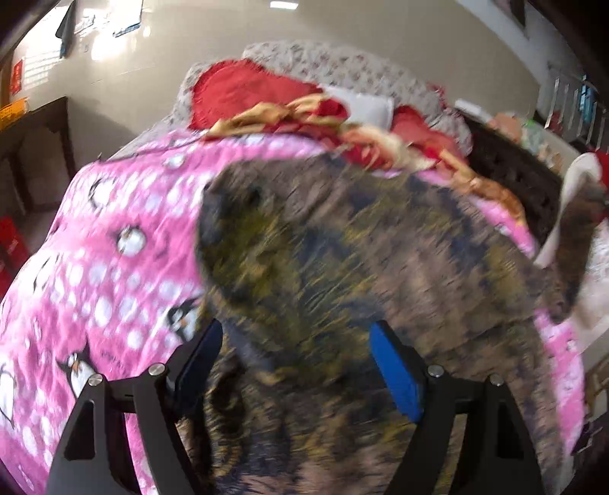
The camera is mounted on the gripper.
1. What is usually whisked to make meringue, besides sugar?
Egg whites
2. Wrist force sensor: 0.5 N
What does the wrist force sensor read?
The wrist force sensor reads 0.5 N.
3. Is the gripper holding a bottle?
No, the gripper is not holding a bottle.
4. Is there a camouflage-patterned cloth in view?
Yes, a camouflage-patterned cloth is spread out in front of the gripper.
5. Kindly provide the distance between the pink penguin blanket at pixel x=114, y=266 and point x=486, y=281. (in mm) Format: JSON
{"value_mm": 397}
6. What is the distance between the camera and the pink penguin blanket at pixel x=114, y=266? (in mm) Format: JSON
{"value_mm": 161}
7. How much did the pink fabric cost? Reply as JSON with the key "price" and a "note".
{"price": null, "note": "The price can't be told from the photo."}
